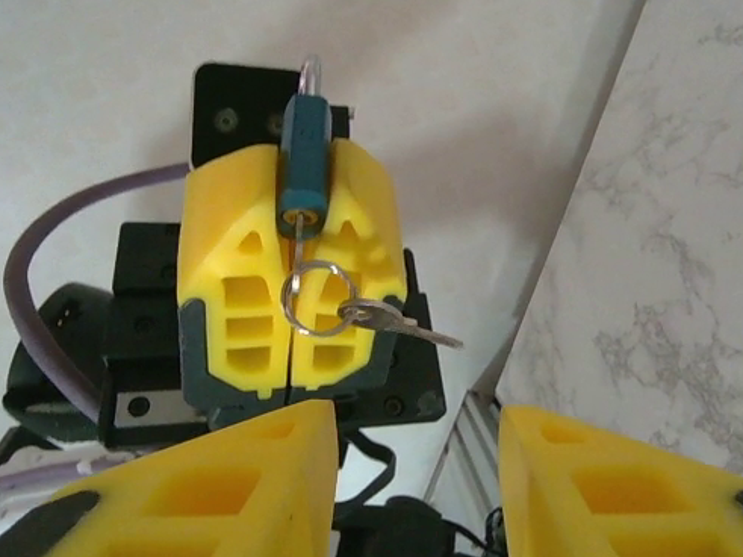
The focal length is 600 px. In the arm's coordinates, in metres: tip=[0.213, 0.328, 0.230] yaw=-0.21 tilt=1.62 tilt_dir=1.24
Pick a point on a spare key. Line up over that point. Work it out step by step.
Spare key: at (403, 324)
Going straight down, the gripper lands: right of the image
Error right in the image: about -0.009 m
Error up in the image: about 0.050 m
Image right, in the arm's axes = (cos(yaw), sin(yaw)) = (cos(-0.21), sin(-0.21)) = (0.978, -0.208)
Image up, in the arm's axes = (-sin(yaw), cos(yaw)) = (0.208, 0.978)
Move = error right * image right + error up * image up = -0.009 * (0.978, -0.208) + 0.050 * (0.208, 0.978) = (0.002, 0.051) m
Target = tip + move = (0.213, 0.328) + (0.002, 0.051) = (0.215, 0.379) m
Length of the move = sqrt(0.002^2 + 0.051^2) = 0.051 m
Lined up already (within 0.02 m)? 0.051 >= 0.02, so no
